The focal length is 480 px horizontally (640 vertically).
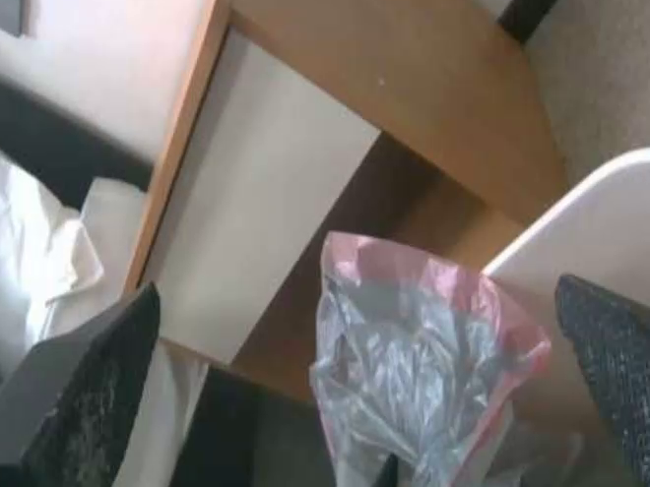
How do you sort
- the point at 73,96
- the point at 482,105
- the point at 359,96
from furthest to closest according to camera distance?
the point at 73,96 → the point at 482,105 → the point at 359,96

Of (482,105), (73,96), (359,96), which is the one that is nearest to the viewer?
(359,96)

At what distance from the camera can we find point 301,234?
52.6cm

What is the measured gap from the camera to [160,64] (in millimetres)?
781

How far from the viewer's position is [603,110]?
0.592 meters

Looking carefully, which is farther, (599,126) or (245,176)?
(599,126)

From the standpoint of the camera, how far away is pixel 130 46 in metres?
0.763

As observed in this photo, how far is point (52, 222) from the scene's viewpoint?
0.606 m

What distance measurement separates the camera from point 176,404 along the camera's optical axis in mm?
683

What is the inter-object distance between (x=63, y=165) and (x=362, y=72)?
0.626m

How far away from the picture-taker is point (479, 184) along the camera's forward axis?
0.481m

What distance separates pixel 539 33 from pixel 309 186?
0.458m

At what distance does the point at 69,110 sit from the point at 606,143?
0.825 metres

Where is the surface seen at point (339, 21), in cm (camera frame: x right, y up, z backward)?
(1.4, 16.0, -47.0)

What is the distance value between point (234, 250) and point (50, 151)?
1.608 ft

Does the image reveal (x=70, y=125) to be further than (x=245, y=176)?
Yes

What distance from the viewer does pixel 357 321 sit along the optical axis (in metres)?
0.336

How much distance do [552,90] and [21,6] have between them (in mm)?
780

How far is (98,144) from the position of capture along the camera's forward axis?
859 mm

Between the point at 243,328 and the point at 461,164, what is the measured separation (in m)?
0.317

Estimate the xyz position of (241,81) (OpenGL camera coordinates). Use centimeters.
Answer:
(-7.2, 10.5, -41.8)

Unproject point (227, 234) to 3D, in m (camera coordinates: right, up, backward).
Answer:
(-0.108, 0.007, -0.527)

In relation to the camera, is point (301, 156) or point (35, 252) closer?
point (301, 156)
